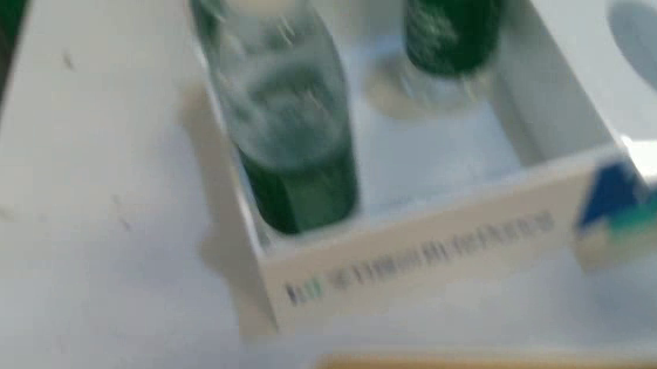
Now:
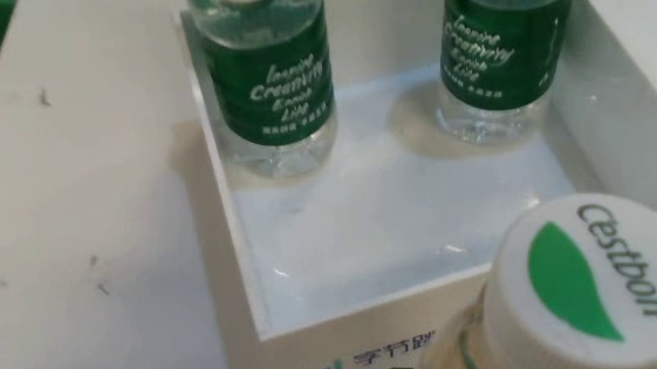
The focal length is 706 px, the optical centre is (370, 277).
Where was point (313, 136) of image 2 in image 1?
hidden
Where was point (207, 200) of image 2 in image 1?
[209, 153]
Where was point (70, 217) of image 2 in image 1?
[94, 164]
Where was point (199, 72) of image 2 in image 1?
[205, 45]
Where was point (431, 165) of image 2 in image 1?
[398, 127]
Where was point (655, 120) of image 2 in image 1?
[572, 95]
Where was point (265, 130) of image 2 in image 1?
hidden
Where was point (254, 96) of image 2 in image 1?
hidden
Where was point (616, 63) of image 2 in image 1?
[546, 48]
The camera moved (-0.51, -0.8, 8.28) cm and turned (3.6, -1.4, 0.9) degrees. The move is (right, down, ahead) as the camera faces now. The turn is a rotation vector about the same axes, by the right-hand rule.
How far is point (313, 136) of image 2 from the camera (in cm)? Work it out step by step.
Match in image 1: hidden, so can't triangulate
Depth ≈ 37.0 cm
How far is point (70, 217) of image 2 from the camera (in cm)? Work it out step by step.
Match in image 1: (94, 164)
Lens distortion: small
With the camera's turn undone = (94, 164) rotated by (-3.6, 1.4, -0.9) degrees = (114, 214)
Disparity in x = 114 - 70 = 44 px
Pixels from centre = 114 - 370 = -256 px
Depth = (focal length · move right - pixels from centre · move ahead) / disparity = (706 · (-0.51) - (-256) · 8.28) / 44 = (-360.06 - (-2119.68)) / 44 = 1759.62 / 44 = 40.0 cm
